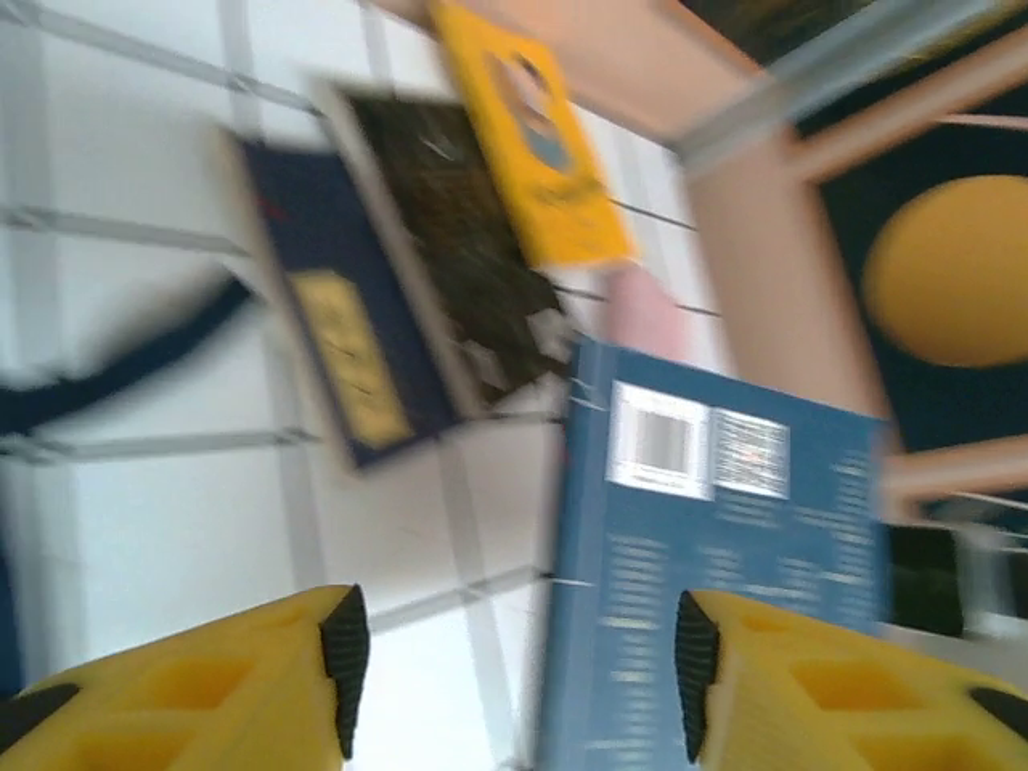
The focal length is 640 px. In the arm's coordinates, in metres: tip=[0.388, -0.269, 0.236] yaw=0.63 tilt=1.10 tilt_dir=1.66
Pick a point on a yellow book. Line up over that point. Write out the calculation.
Yellow book: pixel (569, 225)
Going straight down, the gripper lands at: (104, 644)
Gap right in the picture ≈ 0.249 m
Gap up in the picture ≈ 0.311 m
Picture right, in the arm's axes = (cos(yaw), sin(yaw)) = (cos(0.63), sin(0.63)) = (0.808, 0.589)
Picture up, in the arm's axes = (-sin(yaw), cos(yaw)) = (-0.589, 0.808)
Move = gap right · picture right + gap up · picture up = 0.249 · (0.808, 0.589) + 0.311 · (-0.589, 0.808) = (0.018, 0.398) m
Goal = tip + move = (0.388, -0.269) + (0.018, 0.398) = (0.406, 0.129) m
Distance to move = √(0.018² + 0.398²) = 0.398 m
Lined up already (within 0.02 m)? 0.398 ≥ 0.02, so no
